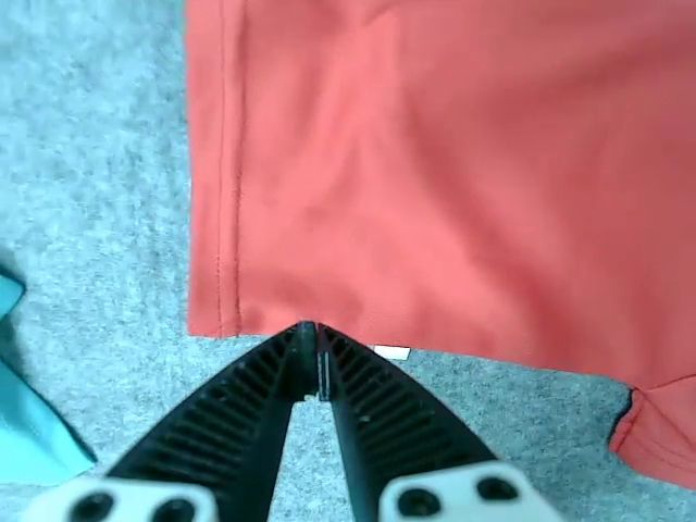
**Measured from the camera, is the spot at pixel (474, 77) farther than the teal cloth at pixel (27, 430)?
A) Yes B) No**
B

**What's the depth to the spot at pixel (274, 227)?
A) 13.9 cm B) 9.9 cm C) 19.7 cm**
C

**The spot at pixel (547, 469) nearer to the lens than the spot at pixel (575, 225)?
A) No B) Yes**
A

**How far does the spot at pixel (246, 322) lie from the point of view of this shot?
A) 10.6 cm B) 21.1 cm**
B

